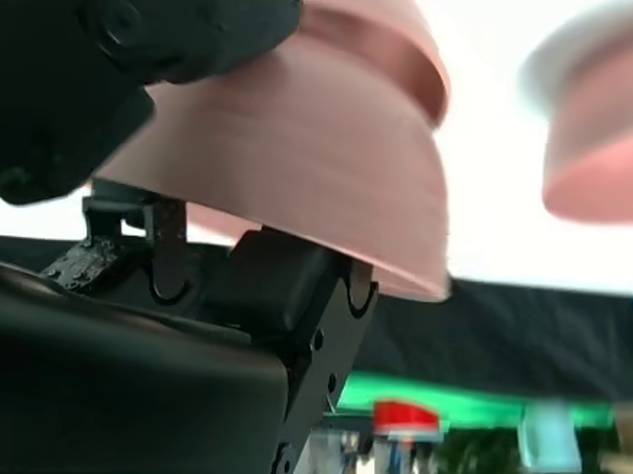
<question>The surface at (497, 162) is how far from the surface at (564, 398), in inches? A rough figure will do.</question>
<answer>About 23 inches.</answer>
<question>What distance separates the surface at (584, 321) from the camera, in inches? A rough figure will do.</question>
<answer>The surface at (584, 321) sits about 35 inches away.</answer>
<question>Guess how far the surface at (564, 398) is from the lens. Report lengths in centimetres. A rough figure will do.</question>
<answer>About 84 centimetres from the camera.</answer>
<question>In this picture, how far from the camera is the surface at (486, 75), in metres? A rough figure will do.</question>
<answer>Maybe 0.28 metres.</answer>
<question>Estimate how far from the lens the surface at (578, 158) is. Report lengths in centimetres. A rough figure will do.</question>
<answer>Roughly 25 centimetres.</answer>
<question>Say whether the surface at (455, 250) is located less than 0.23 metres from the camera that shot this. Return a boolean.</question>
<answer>false</answer>
